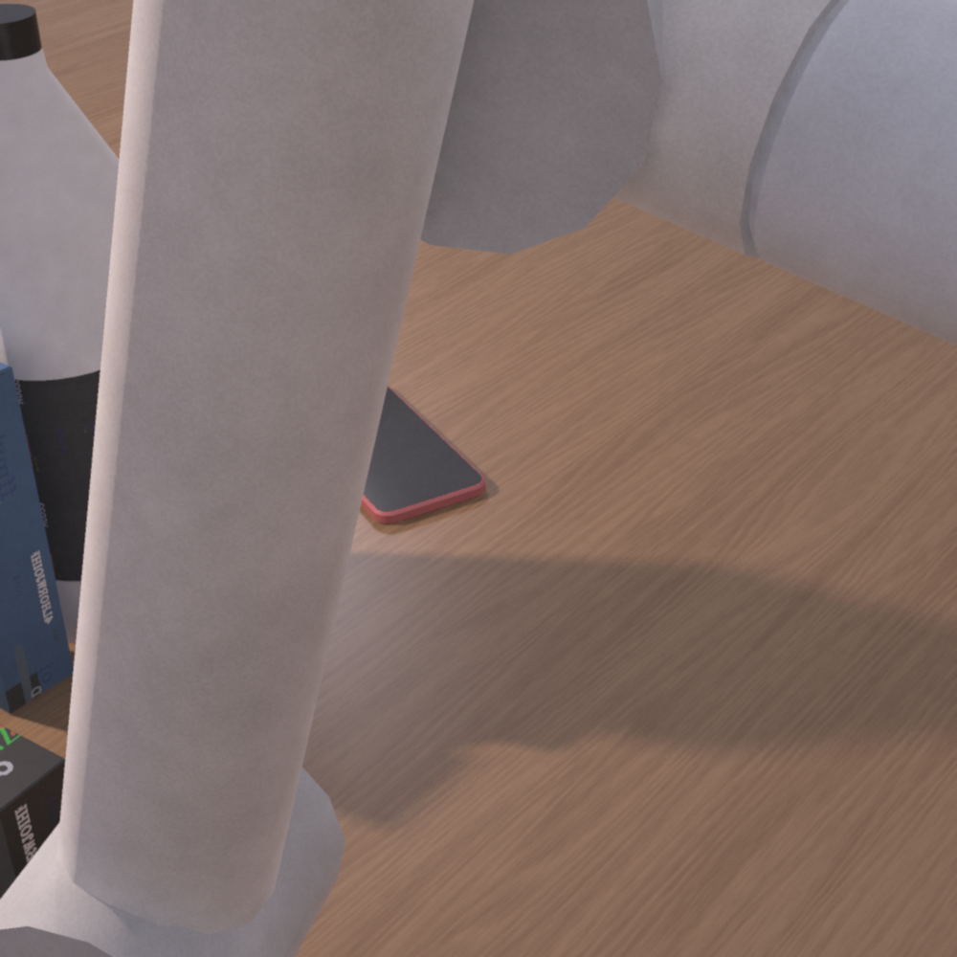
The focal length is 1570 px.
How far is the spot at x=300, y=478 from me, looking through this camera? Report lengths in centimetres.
32.6

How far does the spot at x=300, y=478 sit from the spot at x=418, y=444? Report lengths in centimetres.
62.5

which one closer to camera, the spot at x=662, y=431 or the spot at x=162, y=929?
spot at x=162, y=929

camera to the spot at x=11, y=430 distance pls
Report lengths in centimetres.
70.5

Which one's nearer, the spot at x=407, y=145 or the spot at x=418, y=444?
spot at x=407, y=145

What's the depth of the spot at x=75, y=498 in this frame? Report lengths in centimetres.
76.0

